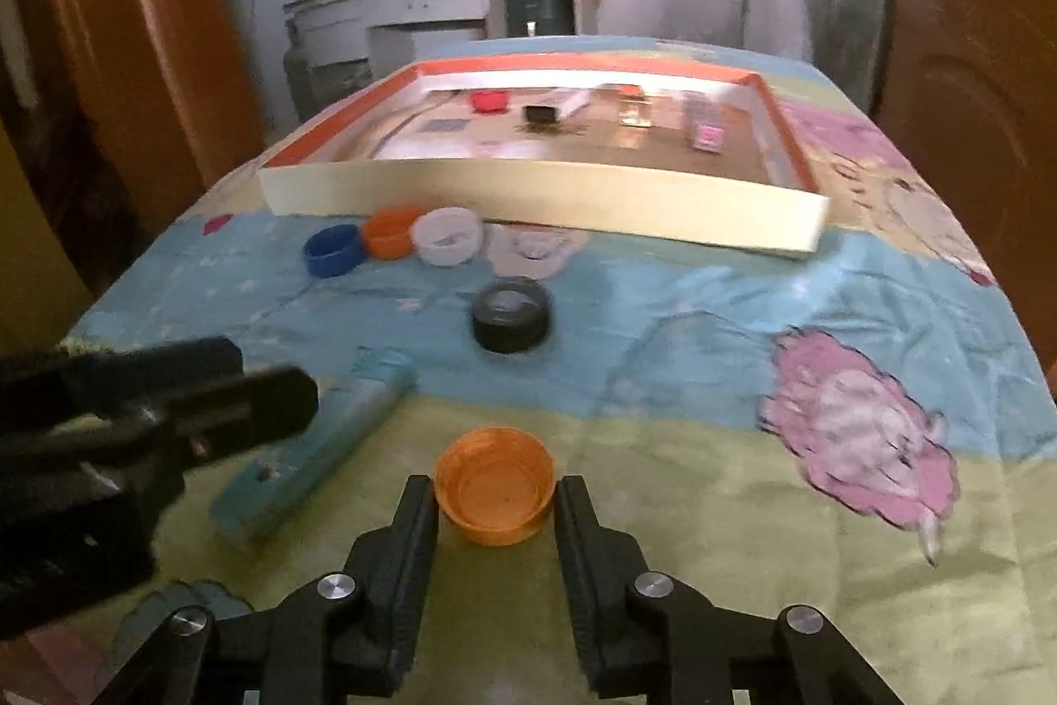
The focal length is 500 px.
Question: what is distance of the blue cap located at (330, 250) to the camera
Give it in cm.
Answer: Its depth is about 22.7 centimetres.

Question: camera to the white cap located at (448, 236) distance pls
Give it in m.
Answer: Roughly 0.220 metres from the viewpoint.

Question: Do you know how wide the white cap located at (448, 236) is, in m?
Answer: 0.031 metres wide.

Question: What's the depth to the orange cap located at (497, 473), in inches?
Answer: 4.9 inches or so.

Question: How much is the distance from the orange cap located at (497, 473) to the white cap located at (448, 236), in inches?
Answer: Roughly 5.1 inches.

